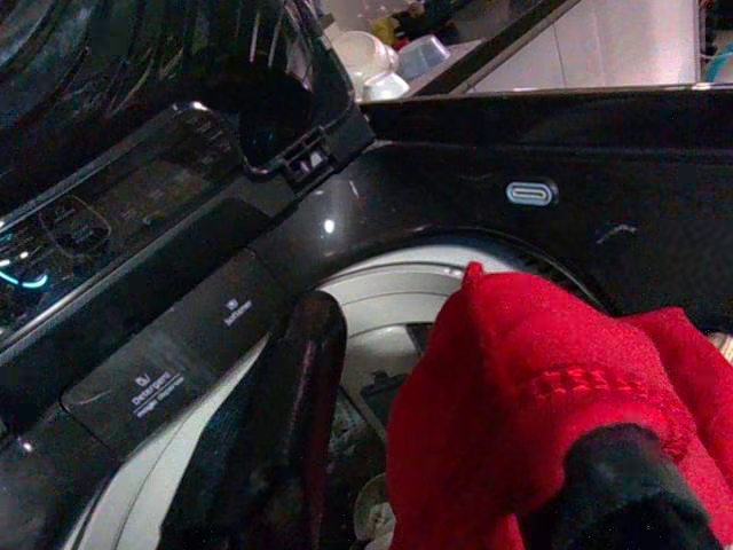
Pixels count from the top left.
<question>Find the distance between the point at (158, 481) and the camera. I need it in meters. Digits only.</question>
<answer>0.452</answer>
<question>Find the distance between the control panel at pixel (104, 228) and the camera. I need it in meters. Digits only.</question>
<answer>0.327</answer>
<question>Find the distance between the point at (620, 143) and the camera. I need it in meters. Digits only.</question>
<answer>0.281</answer>
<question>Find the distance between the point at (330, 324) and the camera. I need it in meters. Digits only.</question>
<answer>0.088</answer>
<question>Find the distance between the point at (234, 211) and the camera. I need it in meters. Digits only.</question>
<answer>0.375</answer>
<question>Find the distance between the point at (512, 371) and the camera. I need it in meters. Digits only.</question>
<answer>0.070</answer>
